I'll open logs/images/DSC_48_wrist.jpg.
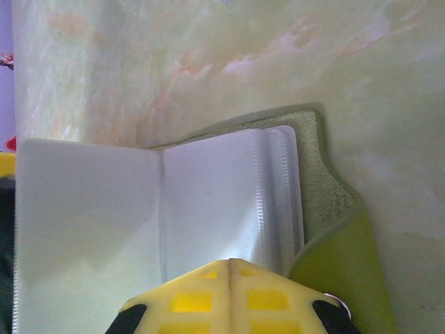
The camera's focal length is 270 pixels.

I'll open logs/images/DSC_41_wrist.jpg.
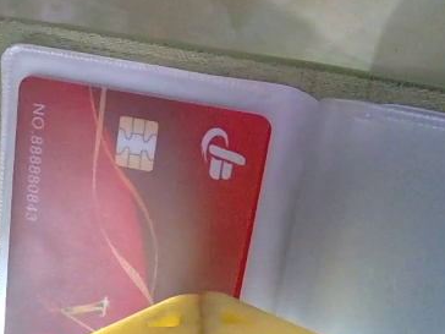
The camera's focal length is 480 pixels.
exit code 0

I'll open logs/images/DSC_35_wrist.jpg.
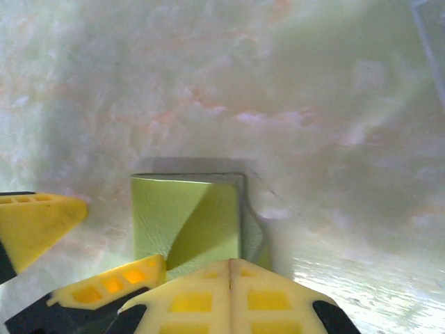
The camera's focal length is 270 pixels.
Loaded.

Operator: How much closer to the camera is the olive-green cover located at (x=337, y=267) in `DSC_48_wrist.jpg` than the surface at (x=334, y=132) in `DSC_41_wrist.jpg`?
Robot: 0.022 metres.
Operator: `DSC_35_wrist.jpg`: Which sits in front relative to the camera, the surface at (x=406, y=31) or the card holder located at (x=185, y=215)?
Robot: The surface at (x=406, y=31).
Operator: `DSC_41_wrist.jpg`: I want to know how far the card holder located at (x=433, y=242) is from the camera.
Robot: Approx. 0.098 metres.
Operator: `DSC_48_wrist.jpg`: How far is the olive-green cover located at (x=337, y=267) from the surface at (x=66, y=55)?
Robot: Approx. 0.314 metres.
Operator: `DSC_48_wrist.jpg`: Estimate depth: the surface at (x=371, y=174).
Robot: Approx. 0.079 metres.
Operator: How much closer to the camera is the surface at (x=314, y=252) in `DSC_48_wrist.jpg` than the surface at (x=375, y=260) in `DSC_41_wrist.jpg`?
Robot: 0.021 metres.
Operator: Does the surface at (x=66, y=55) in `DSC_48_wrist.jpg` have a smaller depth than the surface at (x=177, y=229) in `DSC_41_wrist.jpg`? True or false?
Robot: False.
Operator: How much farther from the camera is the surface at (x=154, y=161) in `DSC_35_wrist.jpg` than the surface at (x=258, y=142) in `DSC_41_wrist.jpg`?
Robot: 0.080 metres.
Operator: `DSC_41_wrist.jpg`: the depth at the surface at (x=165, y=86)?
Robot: Approx. 0.101 metres.
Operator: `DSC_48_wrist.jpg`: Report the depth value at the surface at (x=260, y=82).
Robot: Approx. 0.106 metres.
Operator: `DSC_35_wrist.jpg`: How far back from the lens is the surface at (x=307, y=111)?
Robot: Approx. 0.133 metres.
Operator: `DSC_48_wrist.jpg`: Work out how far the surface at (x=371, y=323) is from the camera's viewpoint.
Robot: Approx. 0.074 metres.
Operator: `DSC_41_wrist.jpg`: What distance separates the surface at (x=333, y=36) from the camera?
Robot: Approx. 0.103 metres.
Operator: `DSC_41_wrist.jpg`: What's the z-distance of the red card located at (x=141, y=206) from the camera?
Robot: Approx. 0.108 metres.
